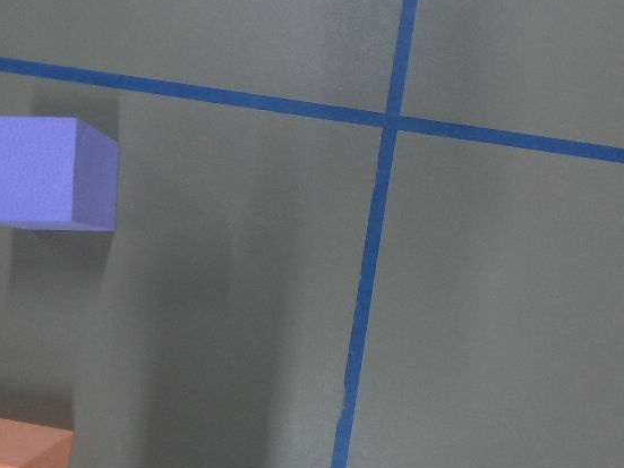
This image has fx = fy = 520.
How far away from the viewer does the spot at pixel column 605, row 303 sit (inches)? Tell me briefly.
The spot at pixel column 605, row 303 sits 13.7 inches from the camera.

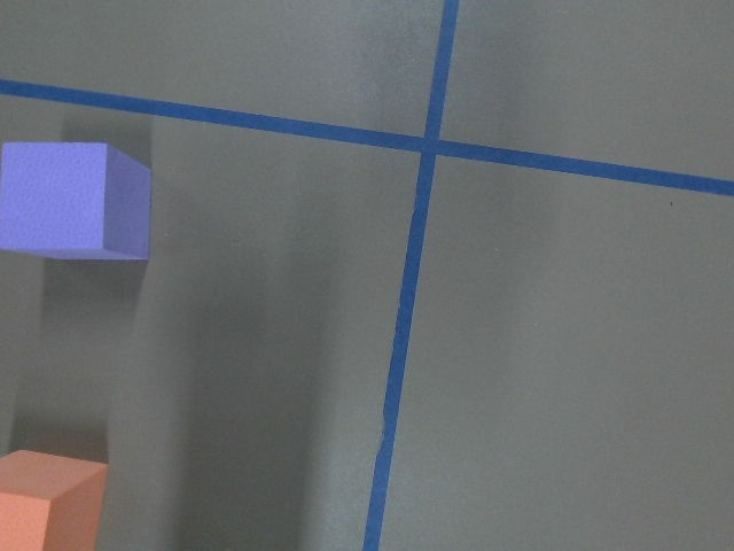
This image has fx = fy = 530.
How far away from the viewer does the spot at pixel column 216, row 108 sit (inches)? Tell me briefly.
The spot at pixel column 216, row 108 sits 14.2 inches from the camera.

